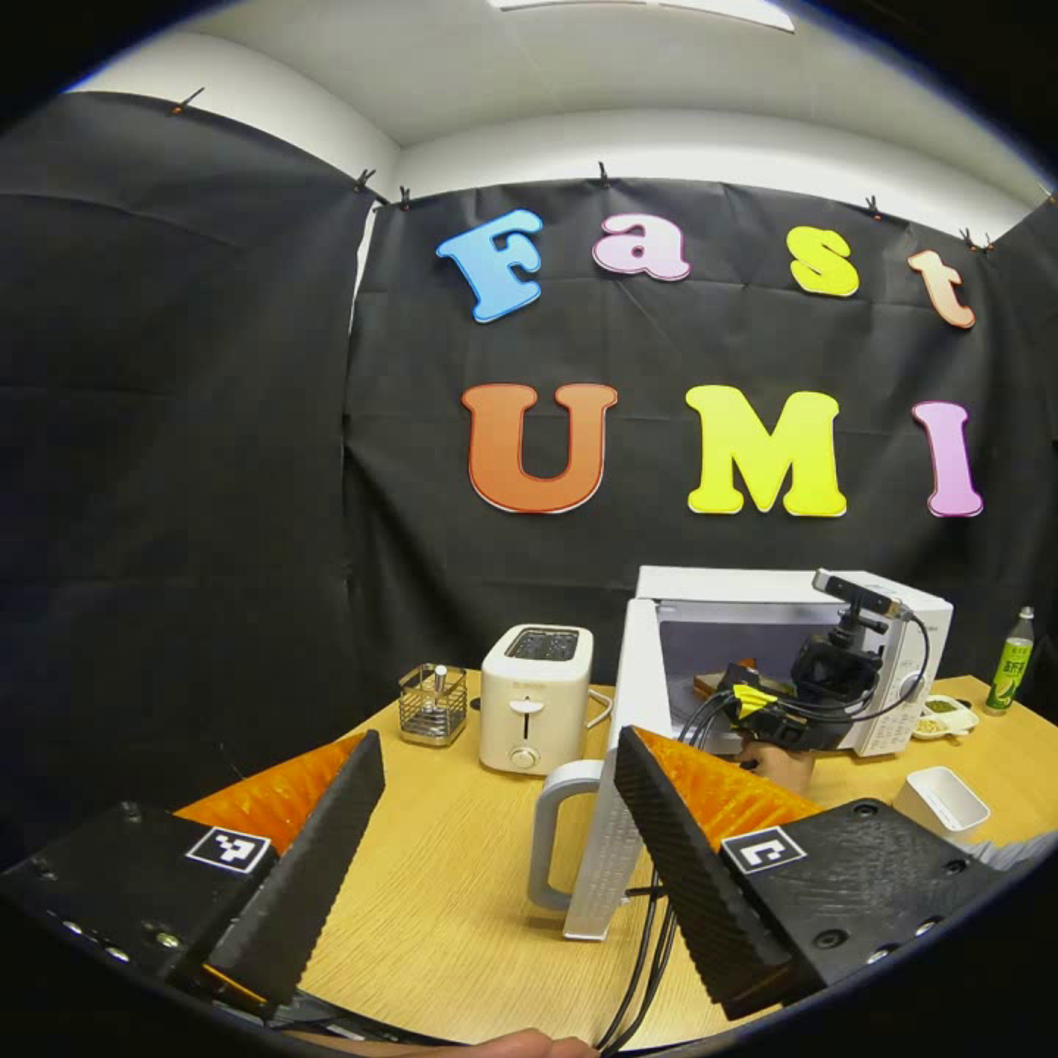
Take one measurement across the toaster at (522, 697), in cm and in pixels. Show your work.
Physical size ≈ 11.9 cm
Edges: (481, 694), (587, 703)
Apparent size = √((587 - 481)² + (703 - 694)²) = 106 px
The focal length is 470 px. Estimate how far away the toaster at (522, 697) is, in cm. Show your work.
Depth = focal length · physical size / apparent size = 470 · 11.9 / 106 = 52.8 cm
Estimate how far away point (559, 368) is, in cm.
93.9
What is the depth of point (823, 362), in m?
0.81
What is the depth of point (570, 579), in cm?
93.7
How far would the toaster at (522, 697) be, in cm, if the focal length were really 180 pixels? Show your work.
Depth = focal length · physical size / apparent size = 180 · 11.9 / 106 = 20.2 cm
